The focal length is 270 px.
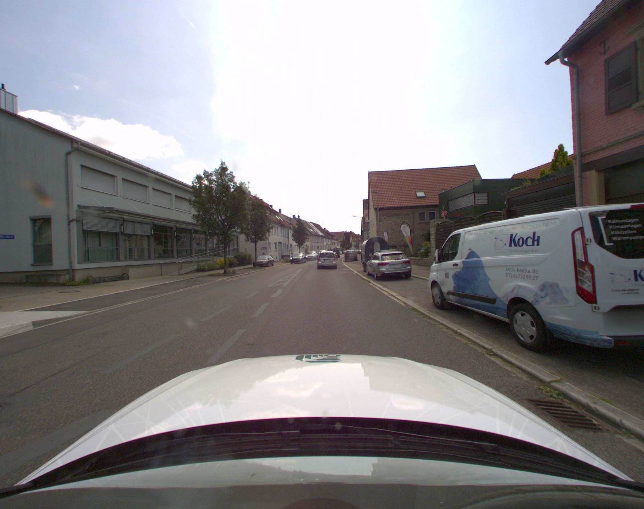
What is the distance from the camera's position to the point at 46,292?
1216cm

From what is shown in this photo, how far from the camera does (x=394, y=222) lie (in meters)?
37.2

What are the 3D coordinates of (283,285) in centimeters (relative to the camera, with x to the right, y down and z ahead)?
(-175, 139, 1229)

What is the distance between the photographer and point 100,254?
1717 centimetres

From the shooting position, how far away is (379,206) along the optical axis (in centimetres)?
3694

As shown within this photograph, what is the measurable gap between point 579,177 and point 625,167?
3.94ft

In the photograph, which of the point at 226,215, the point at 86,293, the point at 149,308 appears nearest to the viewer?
the point at 149,308

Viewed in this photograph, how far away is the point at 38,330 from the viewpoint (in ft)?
21.0

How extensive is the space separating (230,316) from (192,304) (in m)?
2.83

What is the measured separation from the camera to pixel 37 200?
15.1 metres

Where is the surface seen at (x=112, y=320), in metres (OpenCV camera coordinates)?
(-5.55, 1.72, 7.11)

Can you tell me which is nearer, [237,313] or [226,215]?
[237,313]

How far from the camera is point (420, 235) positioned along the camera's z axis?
3555 cm

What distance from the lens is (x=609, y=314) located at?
327cm

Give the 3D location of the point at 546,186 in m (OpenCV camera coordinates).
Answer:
(8.15, -2.45, 10.20)

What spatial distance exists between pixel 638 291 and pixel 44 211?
22954 mm

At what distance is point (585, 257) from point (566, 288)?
422 millimetres

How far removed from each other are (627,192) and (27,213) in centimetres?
2636

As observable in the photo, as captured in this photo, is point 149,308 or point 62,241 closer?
point 149,308

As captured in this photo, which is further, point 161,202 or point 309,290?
point 161,202

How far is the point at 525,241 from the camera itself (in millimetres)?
4117

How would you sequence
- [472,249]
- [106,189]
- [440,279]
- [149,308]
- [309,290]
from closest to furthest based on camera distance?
[472,249] < [440,279] < [149,308] < [309,290] < [106,189]

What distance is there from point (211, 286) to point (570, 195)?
596 inches
